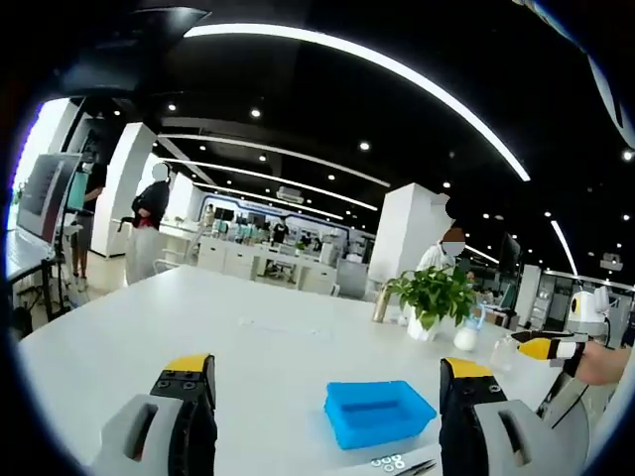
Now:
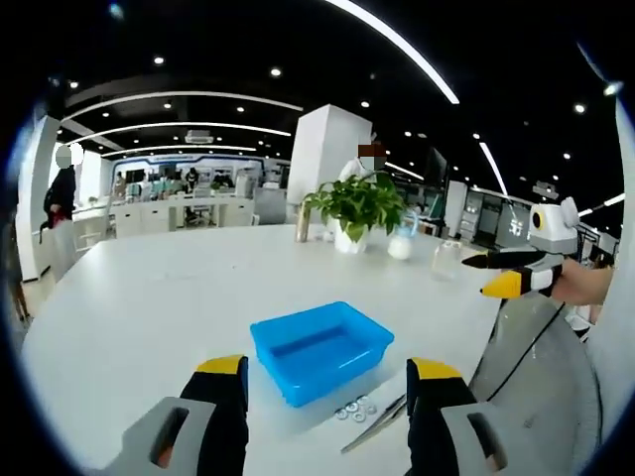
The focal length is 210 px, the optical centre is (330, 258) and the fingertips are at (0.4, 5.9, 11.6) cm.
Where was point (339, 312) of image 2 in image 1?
[399, 389]
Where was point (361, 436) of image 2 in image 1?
out of view
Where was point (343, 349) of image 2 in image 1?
[394, 417]
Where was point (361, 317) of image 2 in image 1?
[414, 395]
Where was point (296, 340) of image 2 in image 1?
[361, 403]
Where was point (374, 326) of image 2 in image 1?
[423, 403]
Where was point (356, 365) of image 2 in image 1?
[400, 430]
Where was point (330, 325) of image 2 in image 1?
[390, 398]
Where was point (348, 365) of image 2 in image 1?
[394, 429]
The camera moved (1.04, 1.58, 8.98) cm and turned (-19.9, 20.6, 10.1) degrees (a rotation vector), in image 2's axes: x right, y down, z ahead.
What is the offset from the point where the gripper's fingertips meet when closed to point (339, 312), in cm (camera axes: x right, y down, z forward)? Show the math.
Same point in image 1: (399, 389)
Lens distortion: too large to triangulate
Depth ≈ 35.1 cm
Right of the camera ≈ 1.6 cm
Down from the camera ≈ 9.4 cm
Offset = (right, down, depth) − fingertips = (1.6, 9.4, 35.1) − (0.4, 5.9, 11.6) = (1.2, 3.5, 23.5) cm
Is that point where the fingertips would close? no
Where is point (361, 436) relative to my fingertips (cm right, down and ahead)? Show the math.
Same point in image 1: out of view, so can't triangulate
Depth ≈ 16.8 cm
Right of the camera ≈ 3.4 cm
Down from the camera ≈ 19.8 cm
Offset = (right, down, depth) − fingertips = (3.4, 19.8, 16.8) − (0.4, 5.9, 11.6) = (3.0, 13.9, 5.2) cm
Is that point where the fingertips would close? no
